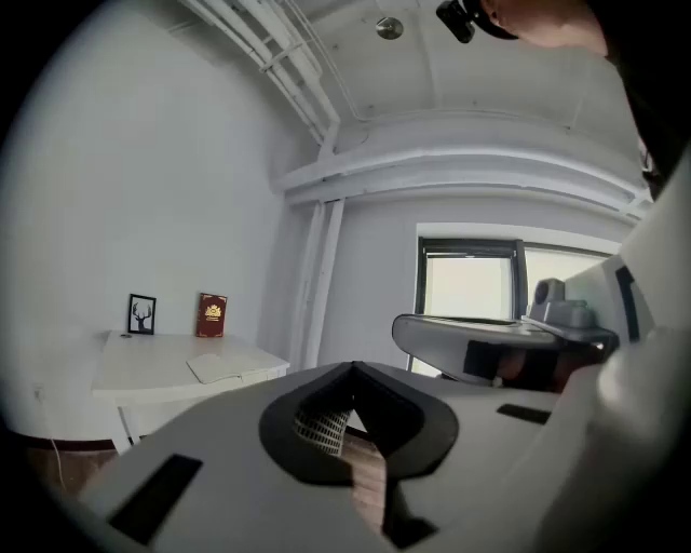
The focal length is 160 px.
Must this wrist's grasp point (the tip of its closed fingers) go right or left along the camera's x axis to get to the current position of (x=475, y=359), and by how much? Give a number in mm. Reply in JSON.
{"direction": "right", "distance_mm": 63}

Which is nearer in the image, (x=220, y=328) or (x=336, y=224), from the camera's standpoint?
(x=220, y=328)

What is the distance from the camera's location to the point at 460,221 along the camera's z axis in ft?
3.36

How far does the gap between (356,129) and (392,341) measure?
211.2 centimetres

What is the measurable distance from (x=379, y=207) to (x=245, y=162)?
1.15 m

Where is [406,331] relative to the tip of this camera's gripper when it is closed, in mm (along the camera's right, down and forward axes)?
(35, -15, 2)

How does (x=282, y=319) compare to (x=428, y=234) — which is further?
(x=282, y=319)

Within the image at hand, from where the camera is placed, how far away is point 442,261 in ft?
4.28

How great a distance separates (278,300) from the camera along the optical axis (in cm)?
139.7

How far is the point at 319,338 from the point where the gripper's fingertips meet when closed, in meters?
1.11

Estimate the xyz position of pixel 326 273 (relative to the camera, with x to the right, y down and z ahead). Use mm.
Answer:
(-154, -32, 1187)

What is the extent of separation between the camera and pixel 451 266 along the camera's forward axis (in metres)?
1.26

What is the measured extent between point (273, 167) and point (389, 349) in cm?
176.9

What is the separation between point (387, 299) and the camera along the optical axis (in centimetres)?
114.2

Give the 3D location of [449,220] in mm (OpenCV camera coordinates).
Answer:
(757, -427, 1060)

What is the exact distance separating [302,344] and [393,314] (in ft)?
2.30

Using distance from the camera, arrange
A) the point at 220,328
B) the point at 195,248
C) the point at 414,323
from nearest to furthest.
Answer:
the point at 414,323 → the point at 195,248 → the point at 220,328

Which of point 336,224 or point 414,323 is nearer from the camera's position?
point 414,323

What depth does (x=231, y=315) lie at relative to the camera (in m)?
1.00

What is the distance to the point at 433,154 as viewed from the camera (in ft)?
2.46

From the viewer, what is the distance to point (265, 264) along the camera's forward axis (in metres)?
1.26

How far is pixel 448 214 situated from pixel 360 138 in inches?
45.93

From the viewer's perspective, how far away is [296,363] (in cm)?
113.4

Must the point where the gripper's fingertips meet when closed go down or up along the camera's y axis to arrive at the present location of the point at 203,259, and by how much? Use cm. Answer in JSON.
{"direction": "up", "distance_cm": 16.9}

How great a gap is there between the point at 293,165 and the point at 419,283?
1671 mm

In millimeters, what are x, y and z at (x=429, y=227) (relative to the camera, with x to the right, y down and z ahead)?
(640, -400, 1173)

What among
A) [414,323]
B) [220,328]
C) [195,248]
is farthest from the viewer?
[220,328]
